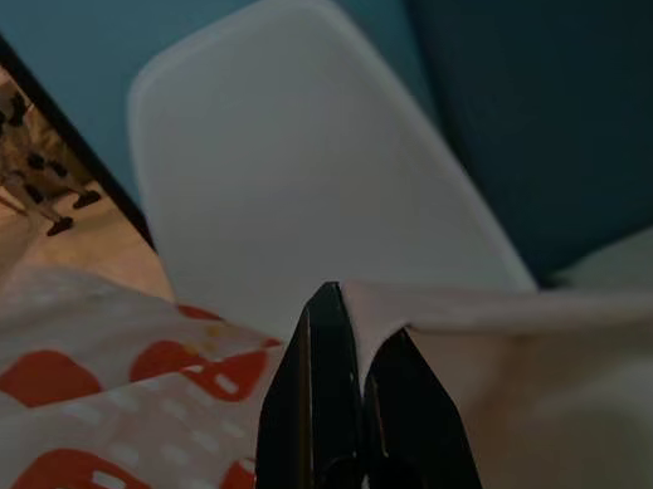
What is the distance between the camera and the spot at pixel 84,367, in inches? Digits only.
11.4
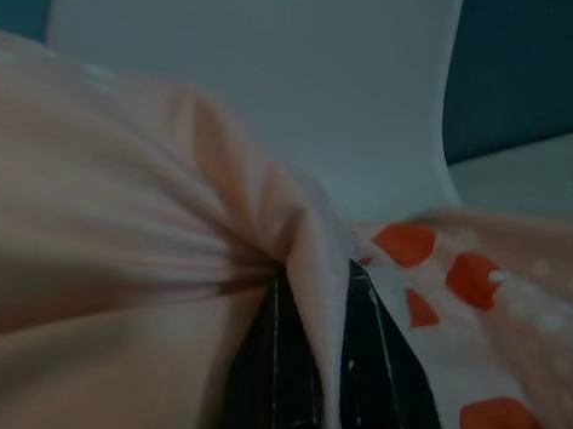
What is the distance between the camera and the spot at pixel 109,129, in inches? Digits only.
4.0
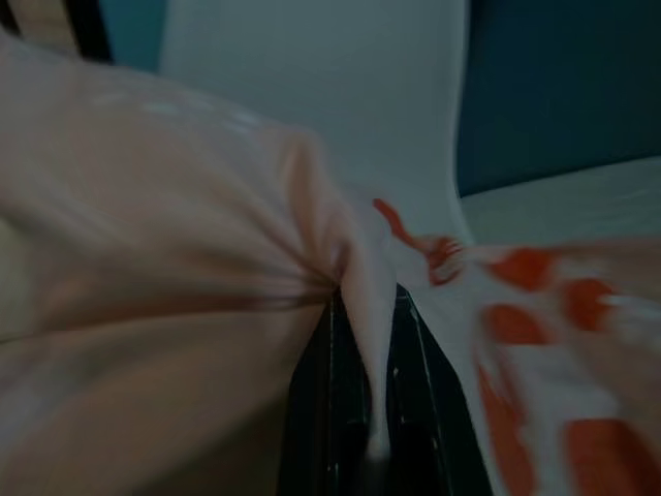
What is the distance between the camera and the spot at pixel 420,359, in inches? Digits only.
2.9
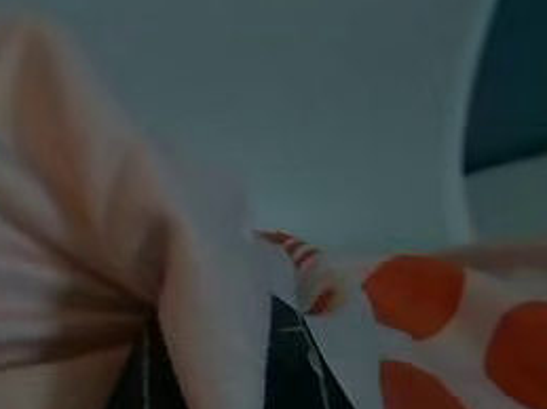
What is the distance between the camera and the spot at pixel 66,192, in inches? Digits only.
4.0
